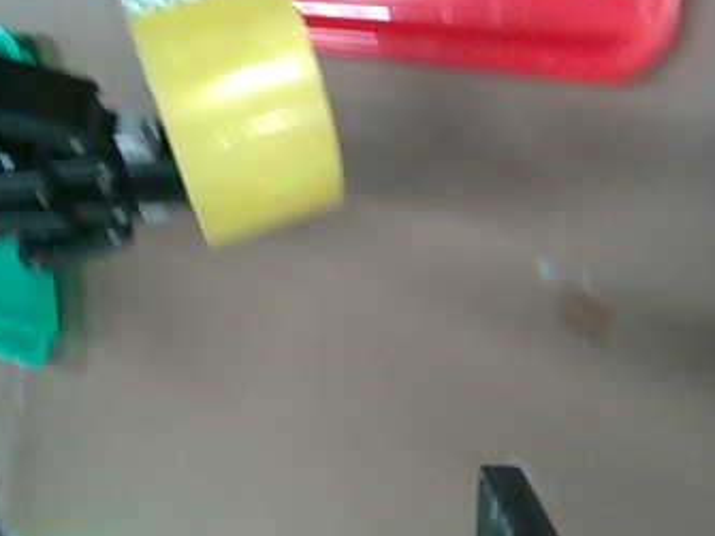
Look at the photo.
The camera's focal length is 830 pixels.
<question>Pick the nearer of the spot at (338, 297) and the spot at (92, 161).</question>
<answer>The spot at (92, 161).</answer>
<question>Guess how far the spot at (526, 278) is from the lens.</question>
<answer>50.0 centimeters.</answer>
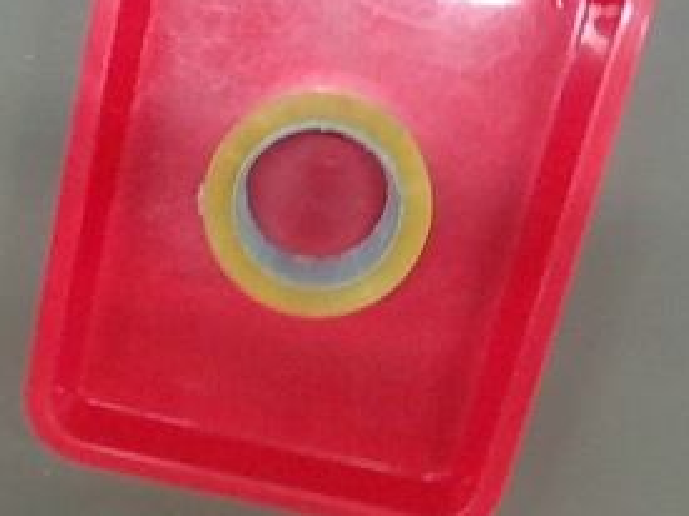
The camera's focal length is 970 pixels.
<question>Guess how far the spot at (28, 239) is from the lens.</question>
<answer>52.1 centimeters.</answer>
